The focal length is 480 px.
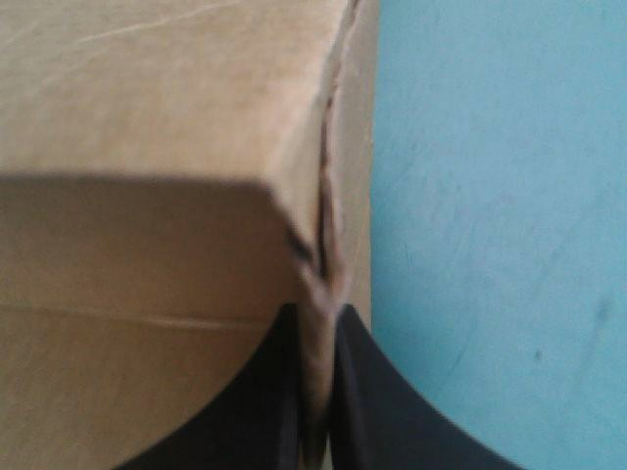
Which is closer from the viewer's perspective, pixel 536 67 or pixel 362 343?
pixel 362 343

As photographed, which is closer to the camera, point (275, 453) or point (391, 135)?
point (275, 453)

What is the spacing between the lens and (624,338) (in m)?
0.227

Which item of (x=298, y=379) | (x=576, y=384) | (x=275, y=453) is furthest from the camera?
(x=576, y=384)

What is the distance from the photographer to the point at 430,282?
0.788ft

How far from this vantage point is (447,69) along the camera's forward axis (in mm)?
251

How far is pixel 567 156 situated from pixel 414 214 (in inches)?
3.11

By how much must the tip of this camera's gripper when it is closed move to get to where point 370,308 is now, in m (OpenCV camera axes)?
(0.027, 0.016, 0.116)

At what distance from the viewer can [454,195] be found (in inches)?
9.61

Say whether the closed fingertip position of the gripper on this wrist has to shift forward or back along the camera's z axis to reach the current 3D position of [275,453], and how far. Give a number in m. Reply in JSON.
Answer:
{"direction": "back", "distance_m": 0.061}

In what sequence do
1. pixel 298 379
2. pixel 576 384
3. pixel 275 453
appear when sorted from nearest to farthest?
pixel 275 453, pixel 298 379, pixel 576 384

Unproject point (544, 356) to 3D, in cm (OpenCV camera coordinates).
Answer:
(10.9, 6.8, 23.1)

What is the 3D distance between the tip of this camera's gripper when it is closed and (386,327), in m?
0.126

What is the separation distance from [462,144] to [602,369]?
124 millimetres

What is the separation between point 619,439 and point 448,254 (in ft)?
0.368

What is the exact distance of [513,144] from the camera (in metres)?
0.243

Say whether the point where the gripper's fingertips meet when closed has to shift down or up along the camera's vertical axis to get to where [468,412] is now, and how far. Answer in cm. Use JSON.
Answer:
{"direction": "down", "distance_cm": 6.3}

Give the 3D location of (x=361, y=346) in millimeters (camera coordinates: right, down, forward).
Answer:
(10, 26, 96)

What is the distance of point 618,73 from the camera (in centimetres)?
24.0

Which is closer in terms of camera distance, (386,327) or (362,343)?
(362,343)

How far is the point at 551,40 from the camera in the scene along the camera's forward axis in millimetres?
246

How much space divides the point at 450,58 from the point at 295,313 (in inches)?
7.48

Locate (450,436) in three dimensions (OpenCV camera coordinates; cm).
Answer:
(1.9, 3.1, 6.8)

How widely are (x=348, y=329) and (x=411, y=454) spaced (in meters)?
0.041

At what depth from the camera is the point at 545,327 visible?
0.232 metres

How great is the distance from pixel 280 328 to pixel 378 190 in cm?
15.6

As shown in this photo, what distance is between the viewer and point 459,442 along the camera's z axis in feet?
0.217
